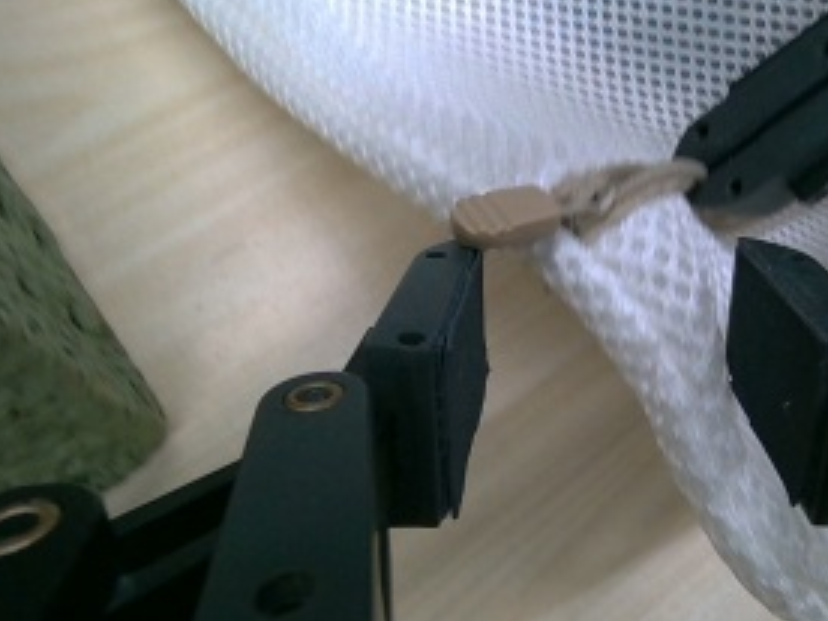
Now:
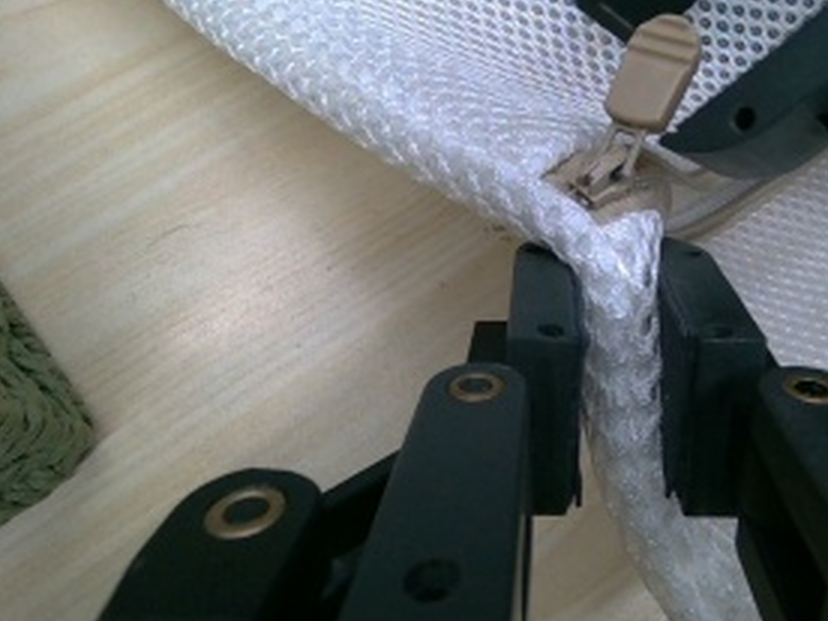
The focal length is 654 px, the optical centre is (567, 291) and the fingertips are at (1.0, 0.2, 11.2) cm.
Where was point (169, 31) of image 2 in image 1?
[227, 72]
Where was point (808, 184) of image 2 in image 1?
[799, 219]
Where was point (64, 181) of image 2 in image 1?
[137, 201]
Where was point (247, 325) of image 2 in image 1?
[301, 334]
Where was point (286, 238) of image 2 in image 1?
[335, 258]
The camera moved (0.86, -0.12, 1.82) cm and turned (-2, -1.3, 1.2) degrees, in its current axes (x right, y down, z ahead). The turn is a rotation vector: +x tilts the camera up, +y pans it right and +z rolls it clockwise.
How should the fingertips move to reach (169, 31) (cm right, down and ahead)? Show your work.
Match in image 1: (227, 72)
Lens distortion: small
With the camera's turn undone = (227, 72) rotated by (2, 1.3, -1.2) degrees = (237, 56)
Disparity in x = 237 - 169 = 68 px
Pixels from centre = 237 - 567 = -330 px
Depth = (focal length * move right - pixels from centre * move ahead) / disparity = (654 * 0.86 - (-330) * 1.82) / 68 = (562.44 - (-600.6)) / 68 = 1163.04 / 68 = 17.1 cm
Right of the camera = (x - centre x) * depth / focal length = (169 - 567) * 17.1 / 654 = -10.4 cm
Down from the camera = (y - centre y) * depth / focal length = (31 - 291) * 17.1 / 654 = -6.8 cm
Offset = (right, down, depth) - fingertips = (-10.4, -6.8, 17.1) - (1.0, 0.2, 11.2) = (-11.4, -7.0, 5.9) cm
Between the fingers? no
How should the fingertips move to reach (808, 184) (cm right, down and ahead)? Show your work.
Match in image 1: (799, 219)
Lens distortion: small
With the camera's turn undone = (799, 219) rotated by (2, 1.3, -1.2) degrees = (815, 190)
Disparity in x = 815 - 808 = 7 px, too small to triangulate
Estimated depth ≈ 16.8 cm
Right of the camera = (x - centre x) * depth / focal length = (808 - 567) * 16.8 / 654 = 6.2 cm
Down from the camera = (y - centre y) * depth / focal length = (184 - 291) * 16.8 / 654 = -2.7 cm
Offset = (right, down, depth) - fingertips = (6.2, -2.7, 16.8) - (1.0, 0.2, 11.2) = (5.2, -2.9, 5.6) cm
Between the fingers? no
